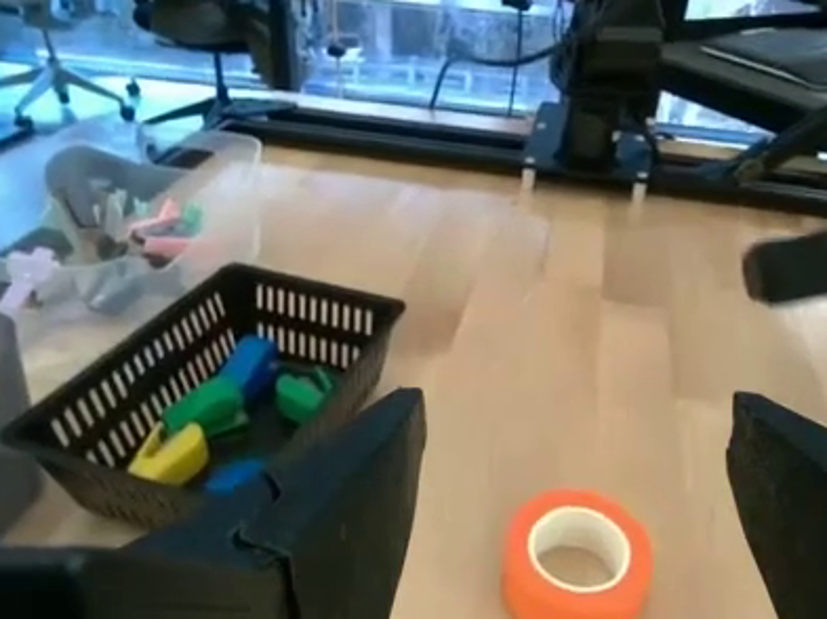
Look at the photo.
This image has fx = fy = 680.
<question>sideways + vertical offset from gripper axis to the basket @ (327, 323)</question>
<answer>Left: 11.6 centimetres, then down: 9.0 centimetres.</answer>
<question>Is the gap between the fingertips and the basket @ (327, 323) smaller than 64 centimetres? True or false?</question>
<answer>True.</answer>
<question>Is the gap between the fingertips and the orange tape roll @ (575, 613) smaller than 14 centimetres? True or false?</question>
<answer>False.</answer>
